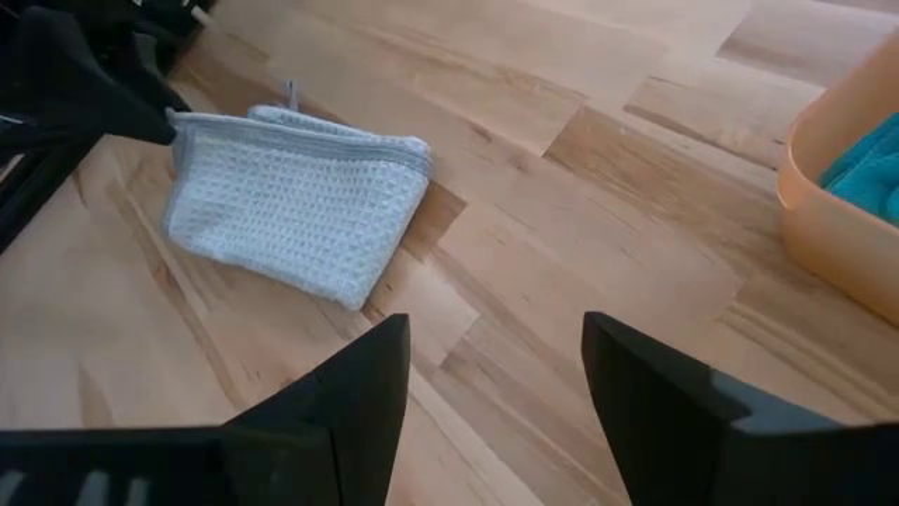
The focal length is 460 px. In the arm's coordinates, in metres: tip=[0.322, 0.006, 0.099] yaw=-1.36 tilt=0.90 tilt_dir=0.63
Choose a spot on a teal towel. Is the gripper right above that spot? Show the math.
Teal towel: at (860, 177)
Spot straight below the gripper: (595, 393)
Offset right in the picture ≈ 0.099 m
Offset up in the picture ≈ 0.056 m
Picture right, in the arm's axes = (cos(yaw), sin(yaw)) = (cos(-1.36), sin(-1.36)) = (0.209, -0.978)
Picture up, in the arm's axes = (-sin(yaw), cos(yaw)) = (0.978, 0.209)
Move = offset right × picture right + offset up × picture up = 0.099 × (0.209, -0.978) + 0.056 × (0.978, 0.209) = (0.075, -0.085) m
Goal = tip + move = (0.322, 0.006) + (0.075, -0.085) = (0.397, -0.079) m
Length of the move = √(0.075² + (-0.085)²) = 0.113 m
Lined up (within 0.02 m)? 0.113 ≥ 0.02, so no
